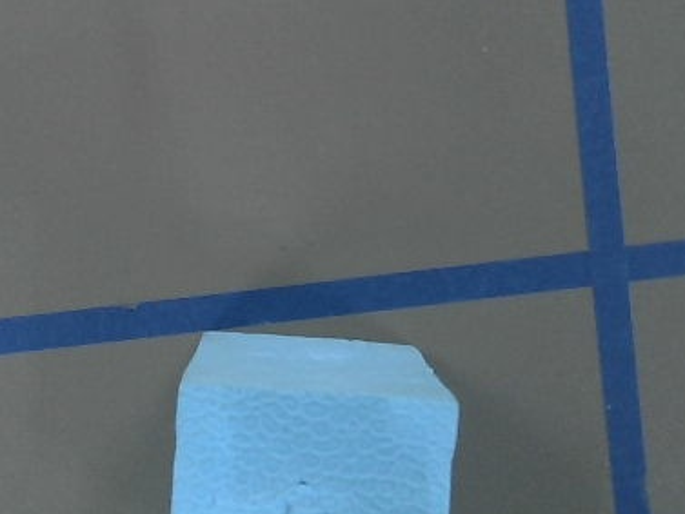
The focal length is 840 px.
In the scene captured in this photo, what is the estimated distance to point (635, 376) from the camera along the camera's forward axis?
0.806 ft

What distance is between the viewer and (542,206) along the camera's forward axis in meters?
0.24

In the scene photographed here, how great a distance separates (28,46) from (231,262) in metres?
0.08

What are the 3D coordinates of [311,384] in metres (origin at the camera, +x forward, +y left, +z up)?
(0.184, 0.007, -0.027)

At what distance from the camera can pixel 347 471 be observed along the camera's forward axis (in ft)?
0.59

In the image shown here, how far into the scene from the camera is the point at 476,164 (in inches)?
9.26

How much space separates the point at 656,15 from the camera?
235mm

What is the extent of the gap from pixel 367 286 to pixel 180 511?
0.279ft

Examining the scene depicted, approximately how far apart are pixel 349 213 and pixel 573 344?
7.2 centimetres

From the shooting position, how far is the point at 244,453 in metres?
0.18

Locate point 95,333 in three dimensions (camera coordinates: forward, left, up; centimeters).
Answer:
(23.1, 6.8, -2.1)

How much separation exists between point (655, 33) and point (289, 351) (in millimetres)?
132

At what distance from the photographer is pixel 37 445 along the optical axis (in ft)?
0.76

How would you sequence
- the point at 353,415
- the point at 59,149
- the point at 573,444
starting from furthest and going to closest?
the point at 573,444 → the point at 59,149 → the point at 353,415

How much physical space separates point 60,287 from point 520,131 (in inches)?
5.28

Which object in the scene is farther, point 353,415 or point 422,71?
point 422,71

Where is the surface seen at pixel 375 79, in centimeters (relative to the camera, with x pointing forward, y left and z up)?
(23.0, -0.9, 4.9)

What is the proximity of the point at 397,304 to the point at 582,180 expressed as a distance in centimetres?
6.2

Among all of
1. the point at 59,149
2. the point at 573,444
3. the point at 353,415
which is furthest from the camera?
the point at 573,444

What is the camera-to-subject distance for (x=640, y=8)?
0.770ft

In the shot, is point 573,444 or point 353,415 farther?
point 573,444

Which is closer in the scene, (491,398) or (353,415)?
(353,415)

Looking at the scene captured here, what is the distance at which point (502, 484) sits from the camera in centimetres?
24.5
